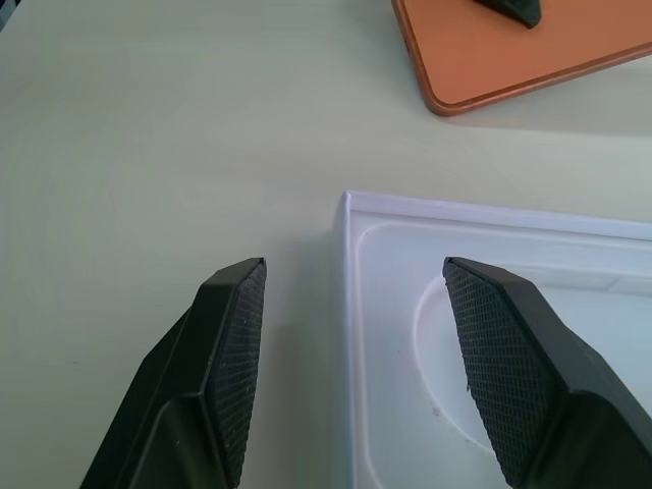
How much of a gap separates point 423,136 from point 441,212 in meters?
0.057

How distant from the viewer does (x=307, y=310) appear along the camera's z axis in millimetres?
126

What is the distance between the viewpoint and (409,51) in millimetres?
206

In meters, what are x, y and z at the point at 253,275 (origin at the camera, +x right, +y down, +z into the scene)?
(-0.015, 0.007, 0.086)

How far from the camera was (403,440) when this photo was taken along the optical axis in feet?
0.355

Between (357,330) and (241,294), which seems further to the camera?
(357,330)

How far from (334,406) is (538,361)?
63 mm

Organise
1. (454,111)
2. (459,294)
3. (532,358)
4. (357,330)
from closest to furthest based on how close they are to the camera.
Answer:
(532,358), (459,294), (357,330), (454,111)

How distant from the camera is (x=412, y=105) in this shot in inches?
7.92

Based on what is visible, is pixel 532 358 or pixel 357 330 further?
pixel 357 330

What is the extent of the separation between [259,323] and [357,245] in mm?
58

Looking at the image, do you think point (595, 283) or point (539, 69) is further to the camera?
point (539, 69)

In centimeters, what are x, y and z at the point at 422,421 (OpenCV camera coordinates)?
(2.8, 5.0, 11.2)

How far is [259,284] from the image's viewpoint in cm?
9.6

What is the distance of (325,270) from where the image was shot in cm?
13.7

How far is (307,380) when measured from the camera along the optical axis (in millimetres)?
113

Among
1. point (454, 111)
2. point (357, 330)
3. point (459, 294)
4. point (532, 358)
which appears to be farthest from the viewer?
point (454, 111)

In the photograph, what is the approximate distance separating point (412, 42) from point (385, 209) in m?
0.110

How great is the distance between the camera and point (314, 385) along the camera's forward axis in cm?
11.2

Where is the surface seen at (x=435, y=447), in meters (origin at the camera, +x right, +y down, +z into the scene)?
(0.031, 0.055, 0.109)

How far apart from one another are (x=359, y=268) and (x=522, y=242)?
0.064 m

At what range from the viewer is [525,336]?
0.209 feet
